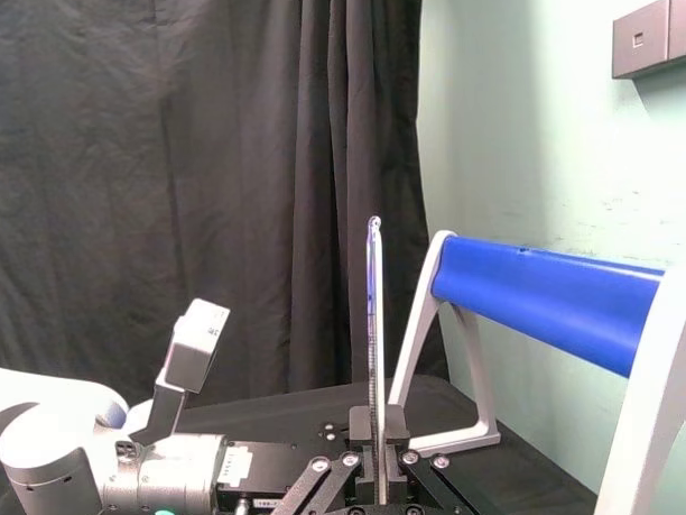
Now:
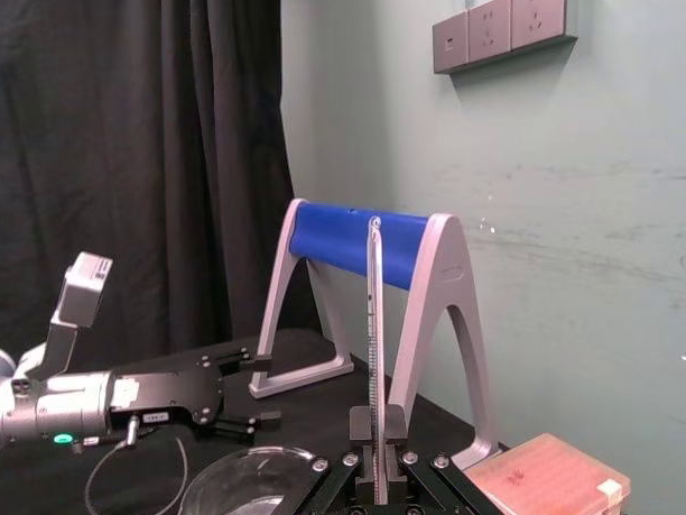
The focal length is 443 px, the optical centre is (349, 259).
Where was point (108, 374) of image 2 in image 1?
[219, 438]
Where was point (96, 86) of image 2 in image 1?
[238, 114]
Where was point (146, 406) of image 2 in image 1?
[257, 489]
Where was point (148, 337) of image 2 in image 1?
[269, 363]
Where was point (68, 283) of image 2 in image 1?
[176, 341]
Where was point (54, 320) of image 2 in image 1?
[159, 381]
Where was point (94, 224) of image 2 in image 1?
[227, 247]
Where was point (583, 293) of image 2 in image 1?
out of view
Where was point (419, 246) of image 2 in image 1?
[647, 315]
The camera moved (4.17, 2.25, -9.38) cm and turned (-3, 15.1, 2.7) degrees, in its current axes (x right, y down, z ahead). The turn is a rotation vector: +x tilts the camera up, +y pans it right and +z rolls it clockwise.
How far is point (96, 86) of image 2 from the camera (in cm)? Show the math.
In image 1: (238, 114)
Lens distortion: small
Corrected for the turn = (238, 114) rotated by (3, -15.1, -2.7) degrees = (89, 78)
Shift in y = 78 - 86 = -8 px, too small to triangulate
Depth ≈ 108.8 cm
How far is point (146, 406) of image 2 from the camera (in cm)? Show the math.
In image 1: (257, 489)
Lens distortion: small
Corrected for the turn = (257, 489) rotated by (3, -15.1, -2.7) degrees = (141, 487)
Shift in y = 487 - 406 = 81 px
Pixels from centre = 487 - 259 = 228 px
Depth = (focal length * move down - pixels from centre * move ahead) / shift = (443 * 2.25 - 228 * (-9.38)) / 81 = (996.75 - (-2138.64)) / 81 = 3135.39 / 81 = 38.7 cm
